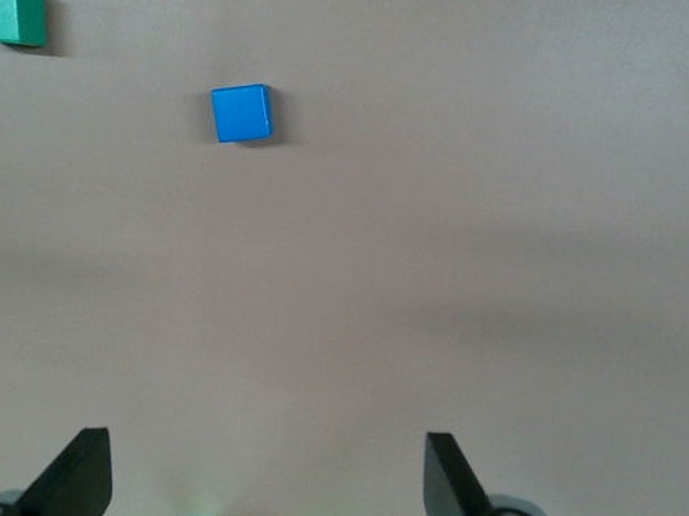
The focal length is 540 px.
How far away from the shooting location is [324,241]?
23.17 inches

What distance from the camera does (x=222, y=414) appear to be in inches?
25.68

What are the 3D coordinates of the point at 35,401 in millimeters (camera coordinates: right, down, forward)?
(-383, 179, 638)

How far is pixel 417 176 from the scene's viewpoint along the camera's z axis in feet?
1.87

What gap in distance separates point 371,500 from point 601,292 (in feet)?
1.26

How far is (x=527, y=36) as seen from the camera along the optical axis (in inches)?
20.94

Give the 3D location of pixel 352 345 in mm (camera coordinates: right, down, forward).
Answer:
(8, 102, 629)

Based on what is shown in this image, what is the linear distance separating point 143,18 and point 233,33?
9.0 cm

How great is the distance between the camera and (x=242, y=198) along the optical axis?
57.0cm

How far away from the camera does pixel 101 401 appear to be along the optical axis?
642 mm

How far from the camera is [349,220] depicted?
0.58 m

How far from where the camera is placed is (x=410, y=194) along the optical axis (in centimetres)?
57.6

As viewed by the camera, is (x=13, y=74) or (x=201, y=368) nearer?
(x=13, y=74)

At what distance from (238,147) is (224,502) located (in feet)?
1.51

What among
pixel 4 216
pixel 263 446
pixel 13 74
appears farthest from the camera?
pixel 263 446

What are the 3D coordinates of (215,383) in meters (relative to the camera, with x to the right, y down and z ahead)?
(-0.156, 0.152, 0.639)

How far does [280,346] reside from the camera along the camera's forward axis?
62.7 cm

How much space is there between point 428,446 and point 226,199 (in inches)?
18.21

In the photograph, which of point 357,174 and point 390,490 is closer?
point 357,174

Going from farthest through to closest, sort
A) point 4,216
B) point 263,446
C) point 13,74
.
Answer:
point 263,446 → point 4,216 → point 13,74

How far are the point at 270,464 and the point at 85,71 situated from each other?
0.51m

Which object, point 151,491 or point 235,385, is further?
point 151,491

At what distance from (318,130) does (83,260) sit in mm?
301
